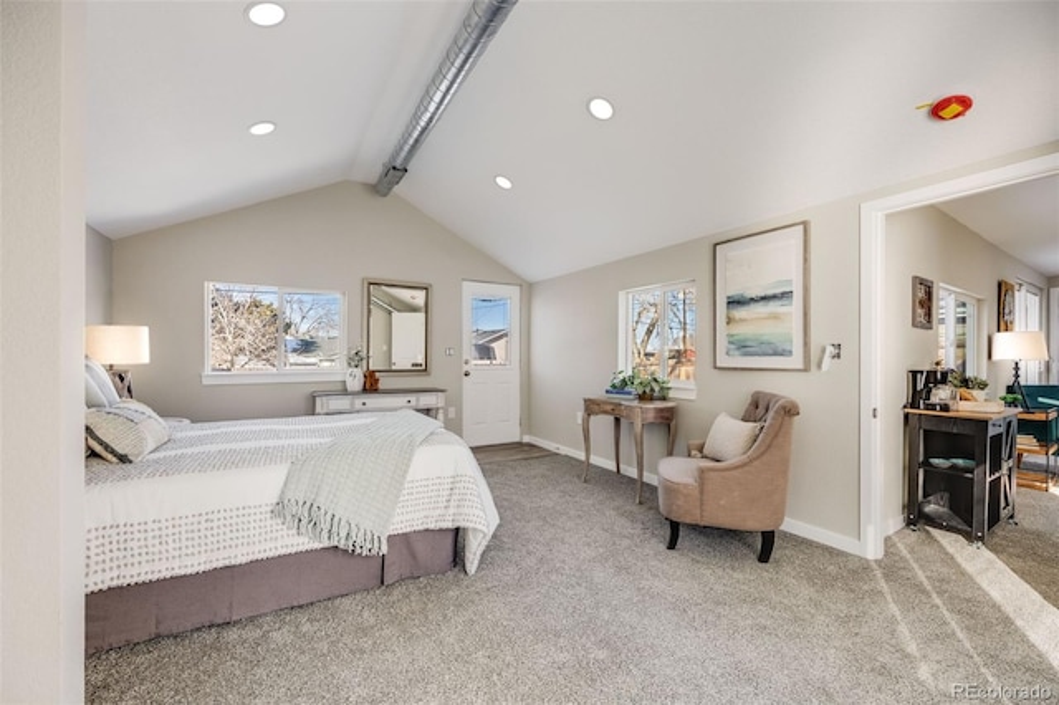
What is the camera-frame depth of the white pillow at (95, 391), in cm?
232.5
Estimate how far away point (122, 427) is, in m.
1.992
